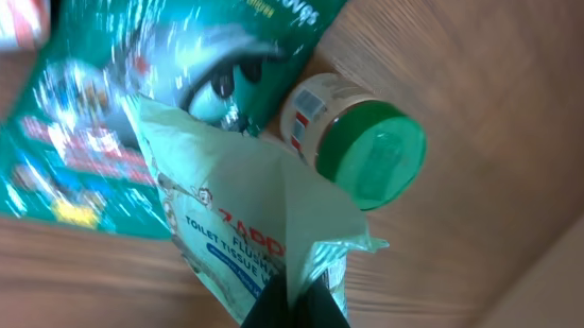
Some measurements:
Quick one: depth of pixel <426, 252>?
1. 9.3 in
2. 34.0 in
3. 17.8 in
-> 3. 17.8 in
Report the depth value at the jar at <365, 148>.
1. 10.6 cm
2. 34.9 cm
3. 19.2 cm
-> 3. 19.2 cm
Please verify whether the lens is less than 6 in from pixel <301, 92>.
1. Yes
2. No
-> 2. No
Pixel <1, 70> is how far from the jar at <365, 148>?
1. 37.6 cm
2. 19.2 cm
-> 2. 19.2 cm
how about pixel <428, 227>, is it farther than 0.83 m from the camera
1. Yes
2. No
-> 2. No
